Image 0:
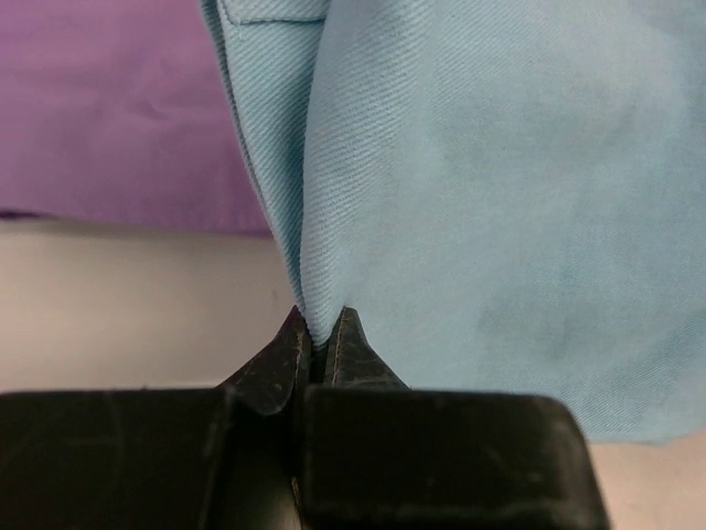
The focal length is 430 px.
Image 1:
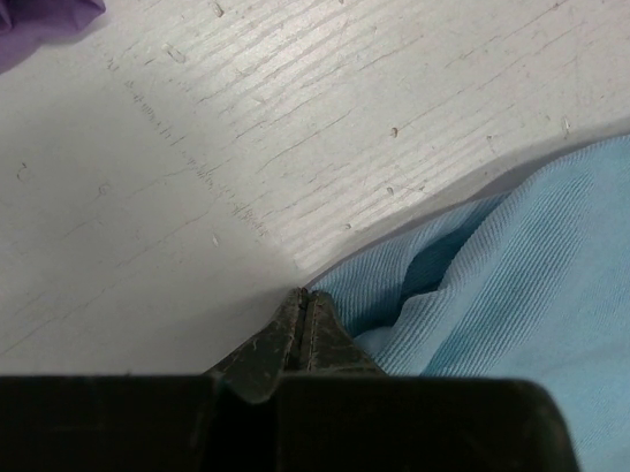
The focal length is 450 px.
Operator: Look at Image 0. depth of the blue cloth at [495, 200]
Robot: 0.179 m
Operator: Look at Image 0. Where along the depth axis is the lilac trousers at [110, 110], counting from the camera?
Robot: 0.290 m
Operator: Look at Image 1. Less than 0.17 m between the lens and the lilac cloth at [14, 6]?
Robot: yes
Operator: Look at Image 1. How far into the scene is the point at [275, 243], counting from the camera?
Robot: 0.142 m
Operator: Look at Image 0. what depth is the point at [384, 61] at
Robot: 0.100 m
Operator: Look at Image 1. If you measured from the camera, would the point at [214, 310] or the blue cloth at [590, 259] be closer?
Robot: the point at [214, 310]
